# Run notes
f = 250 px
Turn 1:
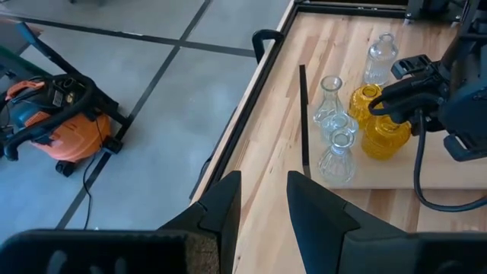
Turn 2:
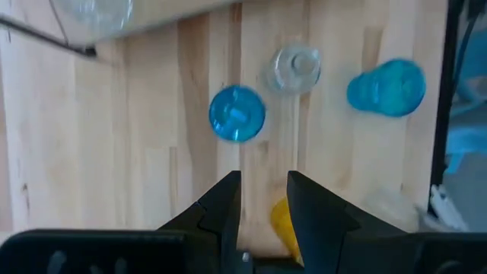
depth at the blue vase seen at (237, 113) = 26.4 centimetres
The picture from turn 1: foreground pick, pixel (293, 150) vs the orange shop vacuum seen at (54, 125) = Pixel (293, 150)
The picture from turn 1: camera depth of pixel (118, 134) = 188.6 centimetres
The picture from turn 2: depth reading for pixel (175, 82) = 34.2 centimetres
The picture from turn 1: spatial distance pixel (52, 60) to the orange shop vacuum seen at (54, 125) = 43.9 centimetres
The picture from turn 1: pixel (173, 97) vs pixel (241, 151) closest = Pixel (241, 151)
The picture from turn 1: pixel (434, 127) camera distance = 33.9 centimetres
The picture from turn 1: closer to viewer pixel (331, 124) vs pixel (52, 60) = Pixel (331, 124)
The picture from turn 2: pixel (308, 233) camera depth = 8.1 centimetres
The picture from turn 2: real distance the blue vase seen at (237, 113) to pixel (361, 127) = 22.1 centimetres
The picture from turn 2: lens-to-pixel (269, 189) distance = 37.4 centimetres
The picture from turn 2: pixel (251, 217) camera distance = 37.6 centimetres
